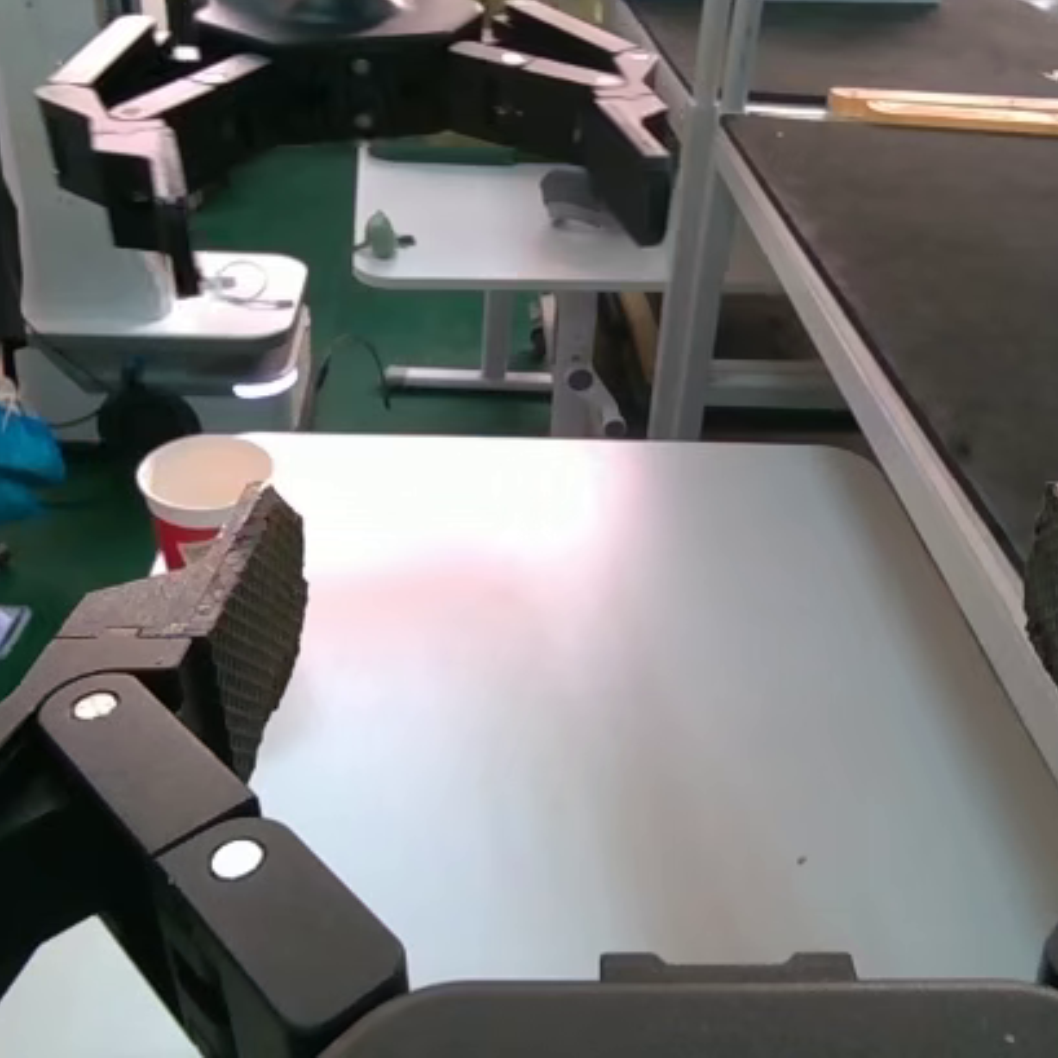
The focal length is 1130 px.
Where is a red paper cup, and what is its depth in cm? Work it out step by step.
Pixel: (203, 469)
Edges: (155, 529), (231, 438)
Span in pixels = sqrt((231 - 155)^2 + (529 - 438)^2) = 119 px
True span: about 7.7 cm
Depth = focal length * true span / span in pixels = 1130 * 7.7 / 119 = 73.1 cm
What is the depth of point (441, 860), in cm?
59.4
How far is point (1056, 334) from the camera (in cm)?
68.3
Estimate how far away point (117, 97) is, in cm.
27.8
